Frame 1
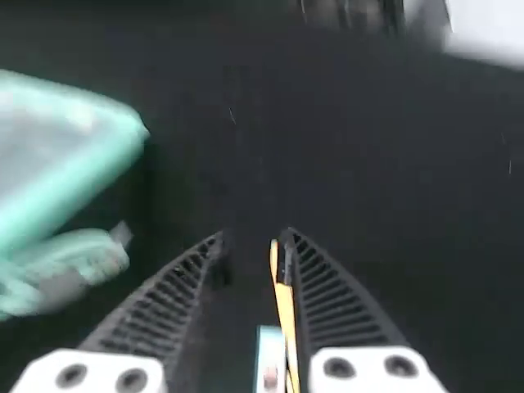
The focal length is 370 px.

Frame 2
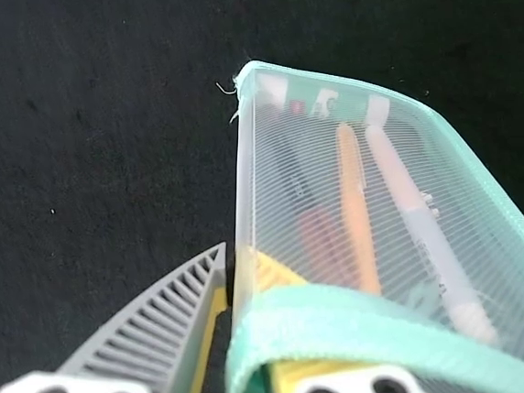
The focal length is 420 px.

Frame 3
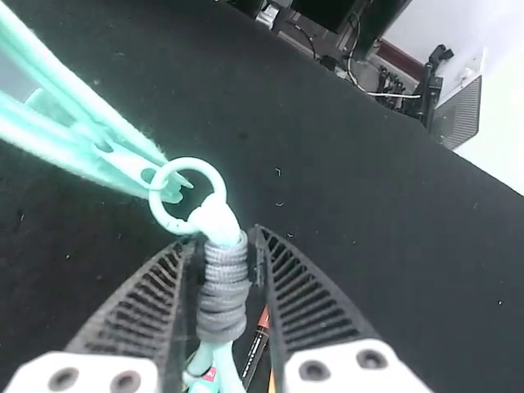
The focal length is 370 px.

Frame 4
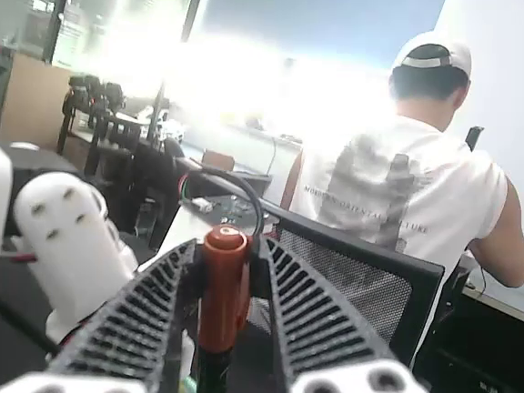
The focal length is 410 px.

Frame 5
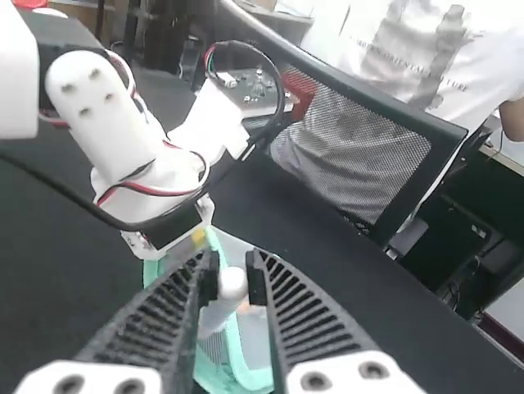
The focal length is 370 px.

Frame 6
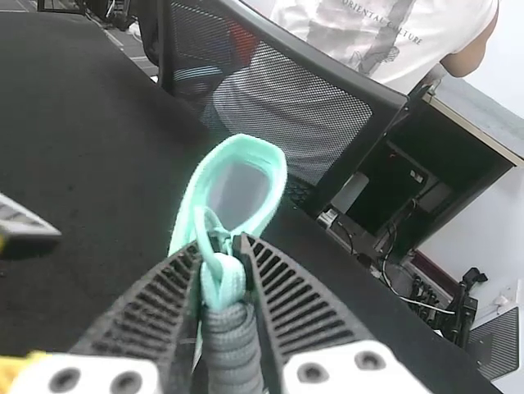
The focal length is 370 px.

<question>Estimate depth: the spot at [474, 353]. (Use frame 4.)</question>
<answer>160.9 centimetres</answer>
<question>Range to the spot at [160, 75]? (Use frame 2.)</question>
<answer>26.9 centimetres</answer>
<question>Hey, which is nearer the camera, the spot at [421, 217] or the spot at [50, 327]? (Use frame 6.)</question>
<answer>the spot at [50, 327]</answer>
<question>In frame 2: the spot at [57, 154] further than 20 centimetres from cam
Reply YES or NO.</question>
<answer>YES</answer>
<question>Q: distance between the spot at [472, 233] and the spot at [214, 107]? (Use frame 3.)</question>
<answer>30.8 centimetres</answer>
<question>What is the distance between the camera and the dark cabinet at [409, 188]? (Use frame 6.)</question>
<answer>168.0 centimetres</answer>
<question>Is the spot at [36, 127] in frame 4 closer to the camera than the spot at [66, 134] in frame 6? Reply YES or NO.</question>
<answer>NO</answer>
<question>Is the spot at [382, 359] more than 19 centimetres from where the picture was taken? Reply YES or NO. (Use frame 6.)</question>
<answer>NO</answer>
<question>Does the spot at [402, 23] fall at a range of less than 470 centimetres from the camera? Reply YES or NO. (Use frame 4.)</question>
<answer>YES</answer>
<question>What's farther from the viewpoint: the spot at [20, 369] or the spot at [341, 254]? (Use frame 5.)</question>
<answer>the spot at [341, 254]</answer>
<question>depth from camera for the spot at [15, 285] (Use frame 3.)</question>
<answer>25.1 centimetres</answer>
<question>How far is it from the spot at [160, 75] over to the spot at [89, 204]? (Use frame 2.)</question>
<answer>9.6 centimetres</answer>
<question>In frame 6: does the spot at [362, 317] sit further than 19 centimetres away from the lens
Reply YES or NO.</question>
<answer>YES</answer>
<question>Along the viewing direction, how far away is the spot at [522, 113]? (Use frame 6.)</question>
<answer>157.4 centimetres</answer>
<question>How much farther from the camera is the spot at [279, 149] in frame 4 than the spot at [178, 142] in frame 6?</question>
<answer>170.8 centimetres</answer>
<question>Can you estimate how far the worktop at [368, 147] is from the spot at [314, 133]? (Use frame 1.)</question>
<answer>5.1 centimetres</answer>
